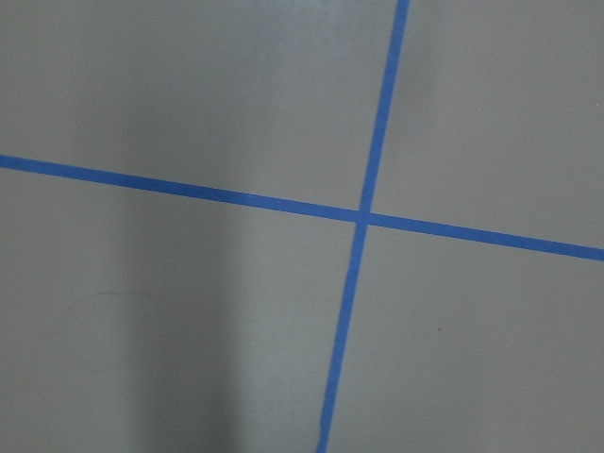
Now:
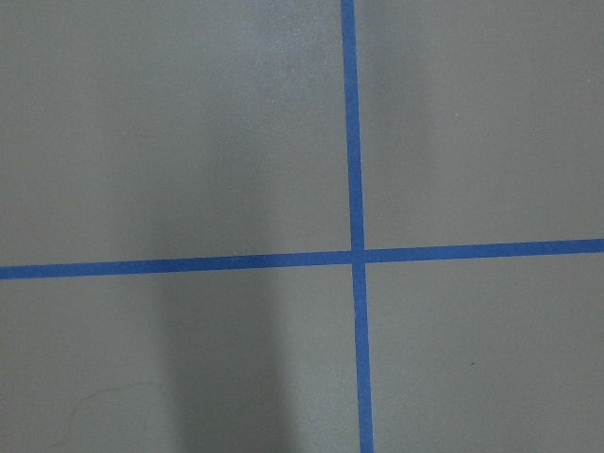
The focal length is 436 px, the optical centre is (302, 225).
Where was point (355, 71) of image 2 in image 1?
[399, 46]
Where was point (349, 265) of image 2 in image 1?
[353, 224]
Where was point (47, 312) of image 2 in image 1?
[61, 208]
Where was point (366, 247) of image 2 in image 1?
[372, 210]
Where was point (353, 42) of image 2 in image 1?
[403, 19]
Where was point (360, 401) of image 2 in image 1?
[335, 344]
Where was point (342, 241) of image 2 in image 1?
[351, 200]
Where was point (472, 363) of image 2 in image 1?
[439, 330]
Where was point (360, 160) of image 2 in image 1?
[384, 130]
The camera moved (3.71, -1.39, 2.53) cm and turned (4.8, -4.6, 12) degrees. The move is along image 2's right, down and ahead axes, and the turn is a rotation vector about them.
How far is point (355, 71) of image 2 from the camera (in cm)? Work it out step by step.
Same point in image 1: (399, 46)
Lens distortion: small
Corrected for the turn = (399, 46) rotated by (-4.8, 4.6, -12) degrees = (397, 65)
Shift in x = 397 - 355 = 42 px
Pixels from centre = 397 - 302 = 95 px
Depth = (focal length * move right - pixels from centre * move ahead) / shift = (436 * 3.71 - 95 * 2.53) / 42 = (1617.56 - 240.35) / 42 = 1377.21 / 42 = 32.8 cm
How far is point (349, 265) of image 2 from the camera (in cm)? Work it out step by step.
Same point in image 1: (353, 224)
Lens distortion: small
Corrected for the turn = (353, 224) rotated by (-4.8, 4.6, -12) degrees = (391, 246)
Shift in x = 391 - 349 = 42 px
Pixels from centre = 391 - 302 = 89 px
Depth = (focal length * move right - pixels from centre * move ahead) / shift = (436 * 3.71 - 89 * 2.53) / 42 = (1617.56 - 225.17) / 42 = 1392.39 / 42 = 33.2 cm
